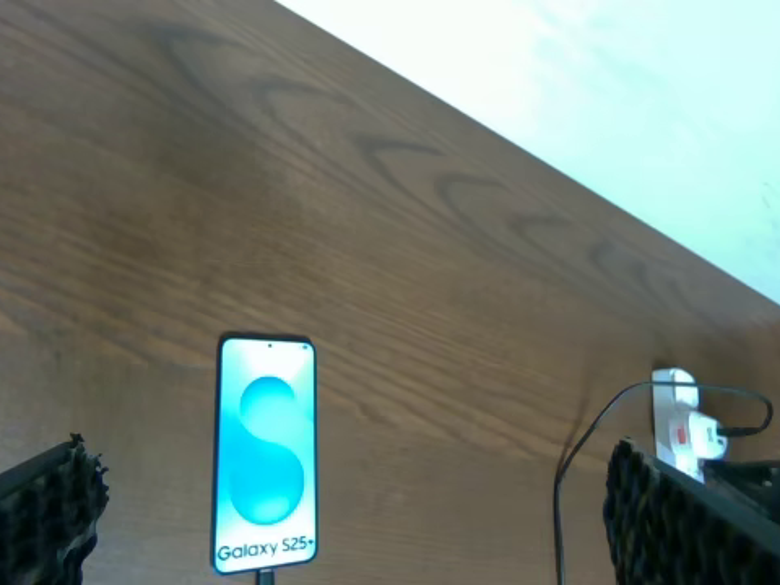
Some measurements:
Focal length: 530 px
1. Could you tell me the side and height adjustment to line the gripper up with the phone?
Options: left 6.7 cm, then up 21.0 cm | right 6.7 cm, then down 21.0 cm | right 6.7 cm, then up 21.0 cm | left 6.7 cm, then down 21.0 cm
left 6.7 cm, then down 21.0 cm
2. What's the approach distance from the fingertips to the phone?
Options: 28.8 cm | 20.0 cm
20.0 cm
